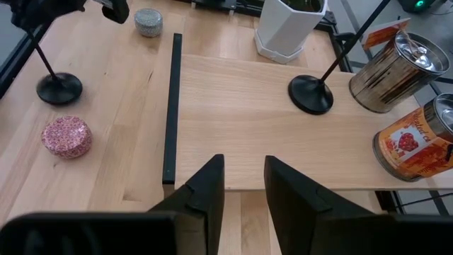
**Question:** fingertips to the pink patterned disc @ 66,134 under 20 centimetres? (yes/no)
**Answer:** no

**Question:** fingertips to the orange label @ 414,149 under 10 centimetres? (yes/no)
**Answer:** no

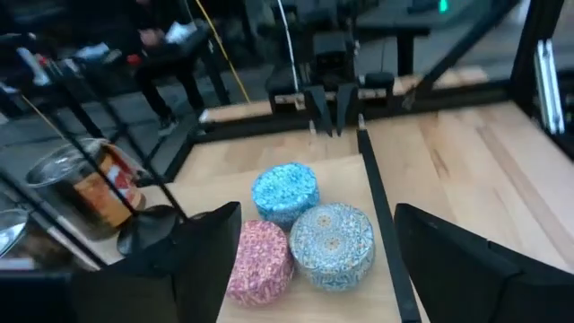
**Question:** fingertips to the metal tin @ 30,250 under 53 centimetres? (yes/no)
**Answer:** yes

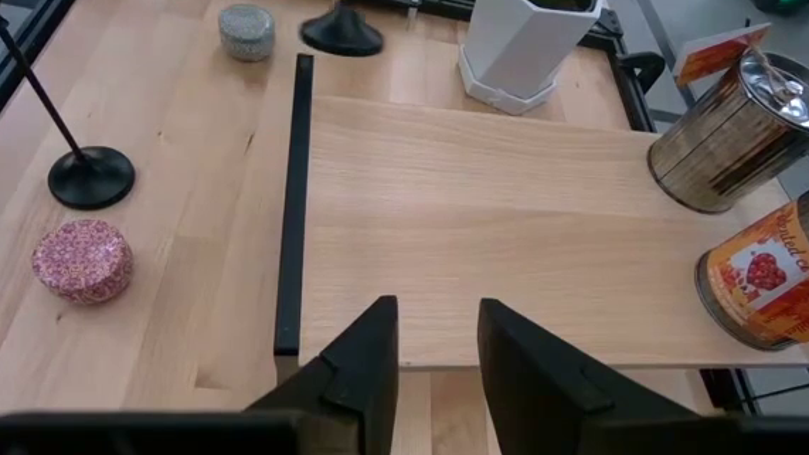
**Question:** fingertips to the metal tin @ 772,109 under 43 centimetres? (yes/no)
**Answer:** yes

